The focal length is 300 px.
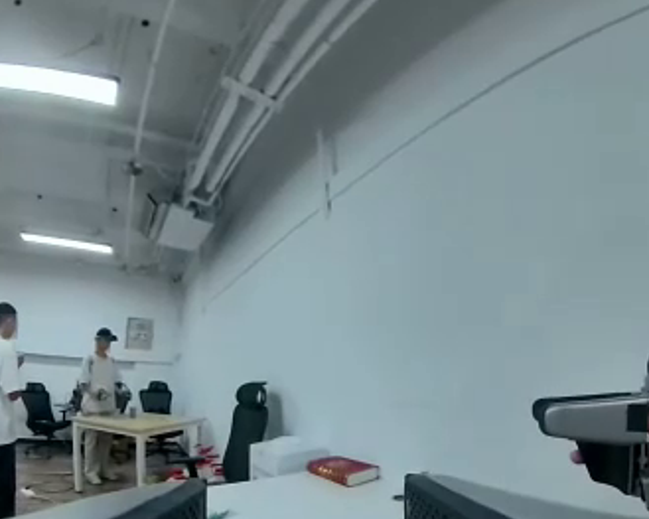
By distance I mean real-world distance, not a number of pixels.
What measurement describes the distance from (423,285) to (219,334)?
244.8 cm

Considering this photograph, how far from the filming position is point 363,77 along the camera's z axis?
179.4 cm

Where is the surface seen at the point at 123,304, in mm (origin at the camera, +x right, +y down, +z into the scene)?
(-3483, 651, 4561)

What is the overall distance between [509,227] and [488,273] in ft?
0.53

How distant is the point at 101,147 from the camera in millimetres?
2590

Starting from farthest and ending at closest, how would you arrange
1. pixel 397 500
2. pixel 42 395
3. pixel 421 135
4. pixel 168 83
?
1. pixel 42 395
2. pixel 168 83
3. pixel 421 135
4. pixel 397 500

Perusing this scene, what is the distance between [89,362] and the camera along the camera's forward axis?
8.649 feet

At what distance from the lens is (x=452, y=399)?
0.88 metres

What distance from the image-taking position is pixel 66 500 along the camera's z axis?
158.6cm

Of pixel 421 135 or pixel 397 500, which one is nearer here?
pixel 397 500

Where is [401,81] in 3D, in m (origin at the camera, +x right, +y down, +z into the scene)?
(0.393, -0.935, 1.497)

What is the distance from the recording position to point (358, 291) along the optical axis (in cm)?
139.4

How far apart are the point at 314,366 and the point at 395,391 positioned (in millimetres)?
568

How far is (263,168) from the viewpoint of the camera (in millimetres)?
2771

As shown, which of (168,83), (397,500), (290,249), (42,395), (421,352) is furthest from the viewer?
(42,395)

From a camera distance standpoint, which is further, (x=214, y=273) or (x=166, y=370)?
(x=166, y=370)

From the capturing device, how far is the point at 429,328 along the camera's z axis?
1033 mm

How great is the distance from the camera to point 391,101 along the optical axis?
152.3cm

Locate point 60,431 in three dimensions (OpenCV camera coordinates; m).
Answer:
(-4.223, 2.467, 3.228)

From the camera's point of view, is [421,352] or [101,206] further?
[101,206]

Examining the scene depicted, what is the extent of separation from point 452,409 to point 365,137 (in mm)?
1413

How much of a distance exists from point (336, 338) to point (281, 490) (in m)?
0.75

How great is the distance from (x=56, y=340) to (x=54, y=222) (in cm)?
188.2
